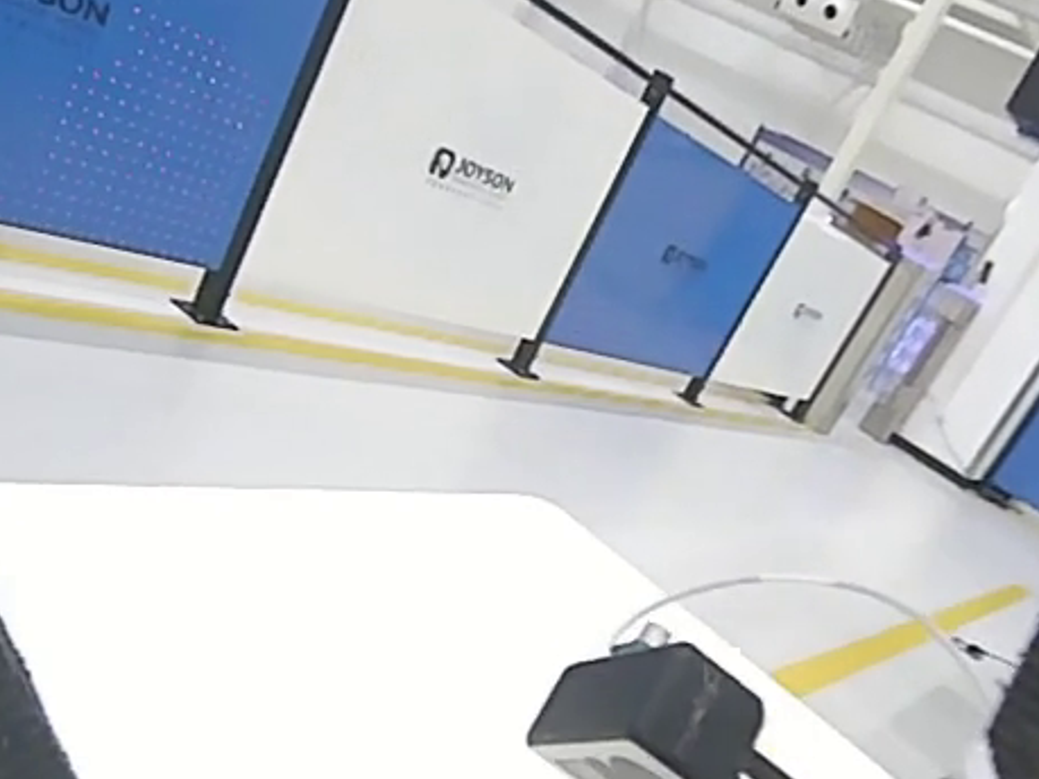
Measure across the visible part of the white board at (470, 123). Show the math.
True span ≈ 92.3 cm
Edge pixels: (392, 314), (514, 16)
Apparent span = √((514 − 392)² + (314 − 16)²) = 322 px
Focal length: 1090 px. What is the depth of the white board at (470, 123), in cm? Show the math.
Depth = focal length × true span / apparent span = 1090 × 92.3 / 322 = 312.4 cm
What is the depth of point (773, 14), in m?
6.126
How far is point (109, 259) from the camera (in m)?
2.570
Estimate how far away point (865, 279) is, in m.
5.468
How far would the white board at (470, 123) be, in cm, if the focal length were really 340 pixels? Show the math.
Depth = focal length × true span / apparent span = 340 × 92.3 / 322 = 97.5 cm
